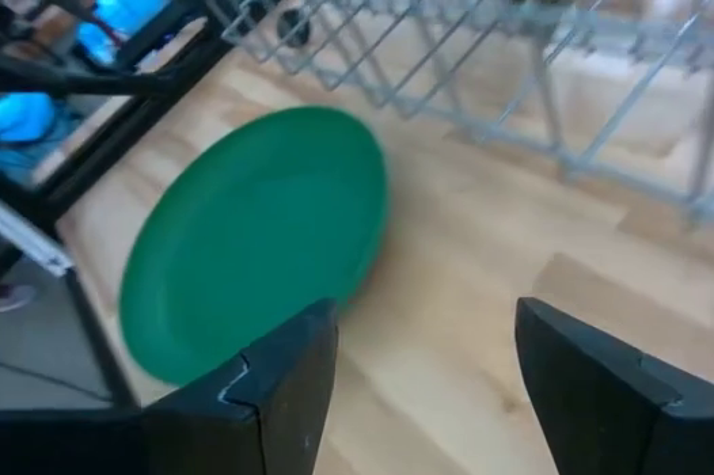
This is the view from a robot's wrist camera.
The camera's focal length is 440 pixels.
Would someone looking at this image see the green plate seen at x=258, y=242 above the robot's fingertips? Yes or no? Yes
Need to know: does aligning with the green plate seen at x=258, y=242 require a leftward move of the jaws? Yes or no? Yes
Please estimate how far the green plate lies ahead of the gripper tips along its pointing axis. 0.260 metres
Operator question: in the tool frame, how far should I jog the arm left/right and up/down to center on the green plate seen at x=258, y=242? 0.133 metres left / 0.079 metres down
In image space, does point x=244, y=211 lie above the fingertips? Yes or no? Yes
